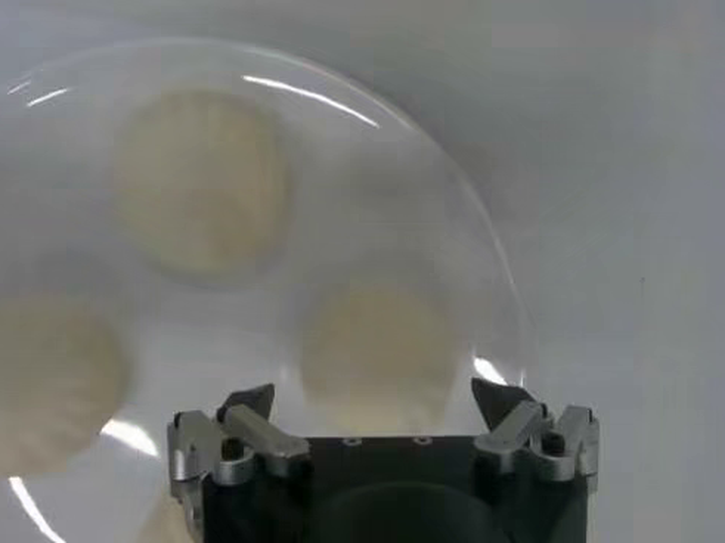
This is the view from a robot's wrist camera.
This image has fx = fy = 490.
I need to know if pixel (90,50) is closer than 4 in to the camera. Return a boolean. false
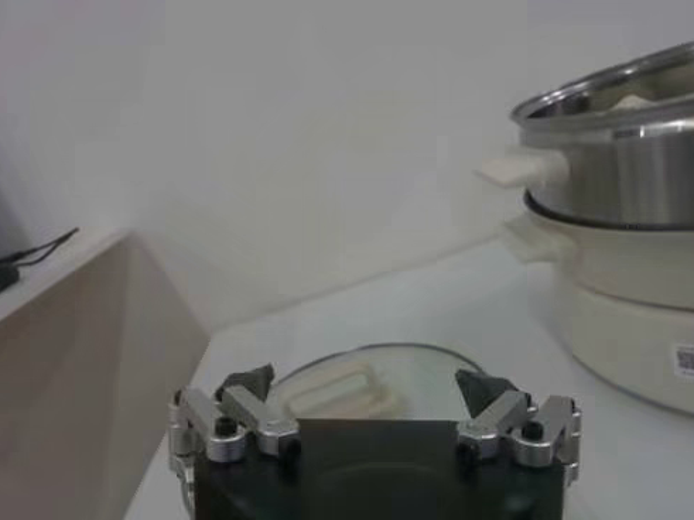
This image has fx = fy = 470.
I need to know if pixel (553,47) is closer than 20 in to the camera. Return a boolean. false
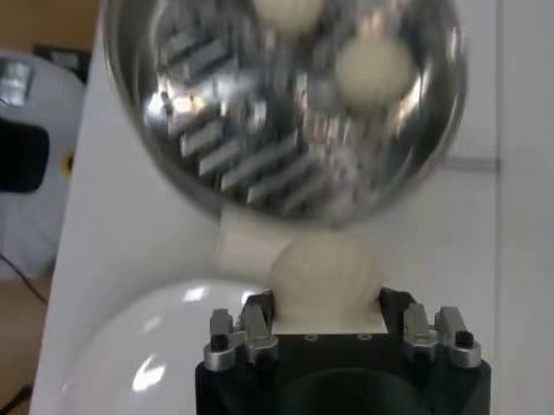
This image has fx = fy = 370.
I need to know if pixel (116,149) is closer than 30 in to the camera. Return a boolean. true
